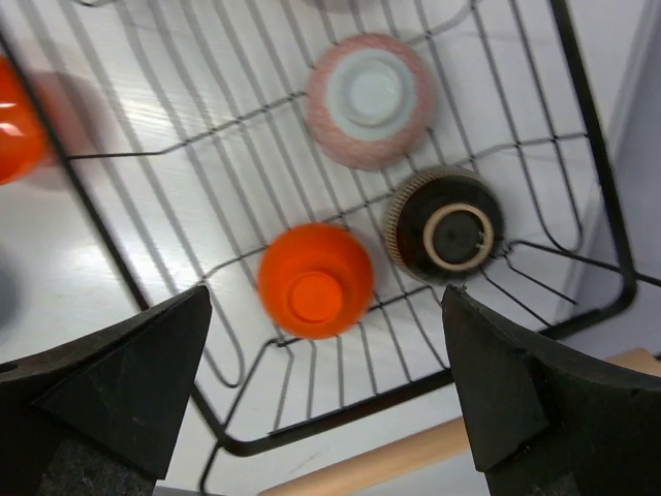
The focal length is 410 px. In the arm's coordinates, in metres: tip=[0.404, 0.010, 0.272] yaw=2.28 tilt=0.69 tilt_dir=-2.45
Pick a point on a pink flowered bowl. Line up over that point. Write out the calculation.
Pink flowered bowl: pixel (370, 88)
Where the gripper would land: (333, 216)
Error right in the picture ≈ 0.029 m
Error up in the picture ≈ 0.106 m
Picture right, in the arm's axes = (cos(yaw), sin(yaw)) = (cos(2.28), sin(2.28)) = (-0.651, 0.759)
Picture up, in the arm's axes = (-sin(yaw), cos(yaw)) = (-0.759, -0.651)
Move = error right · picture right + error up · picture up = 0.029 · (-0.651, 0.759) + 0.106 · (-0.759, -0.651) = (-0.099, -0.047) m
Target = tip + move = (0.404, 0.010) + (-0.099, -0.047) = (0.305, -0.037) m
Distance to move = √((-0.099)² + (-0.047)²) = 0.110 m
Lined up before the move (within 0.02 m)? 0.110 ≥ 0.02, so no
